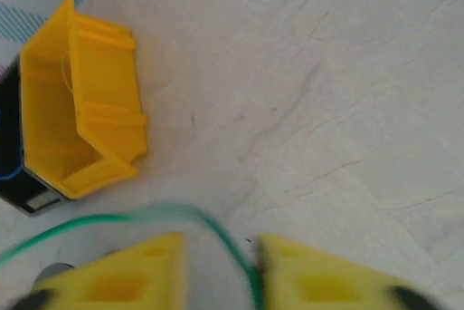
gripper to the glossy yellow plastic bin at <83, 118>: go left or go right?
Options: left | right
left
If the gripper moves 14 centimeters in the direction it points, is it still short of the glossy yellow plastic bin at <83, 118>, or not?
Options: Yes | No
Yes
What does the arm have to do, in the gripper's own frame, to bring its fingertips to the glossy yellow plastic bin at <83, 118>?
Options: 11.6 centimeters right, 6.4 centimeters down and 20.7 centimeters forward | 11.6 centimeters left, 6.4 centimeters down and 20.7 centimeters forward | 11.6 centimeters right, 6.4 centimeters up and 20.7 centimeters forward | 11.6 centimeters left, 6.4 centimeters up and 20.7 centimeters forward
11.6 centimeters left, 6.4 centimeters down and 20.7 centimeters forward
